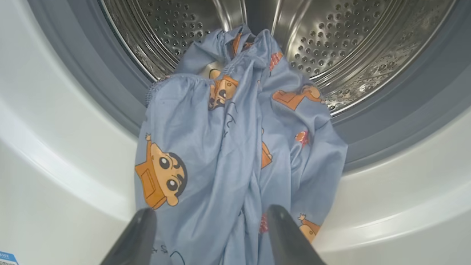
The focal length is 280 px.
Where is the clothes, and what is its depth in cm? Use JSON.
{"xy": [220, 165], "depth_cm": 21.5}
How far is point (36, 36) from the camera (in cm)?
19.7
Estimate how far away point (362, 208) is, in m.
0.258
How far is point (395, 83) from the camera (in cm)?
25.7
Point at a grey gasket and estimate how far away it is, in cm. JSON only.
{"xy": [82, 67], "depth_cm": 20.7}
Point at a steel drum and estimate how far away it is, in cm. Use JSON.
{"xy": [282, 5], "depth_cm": 47.3}
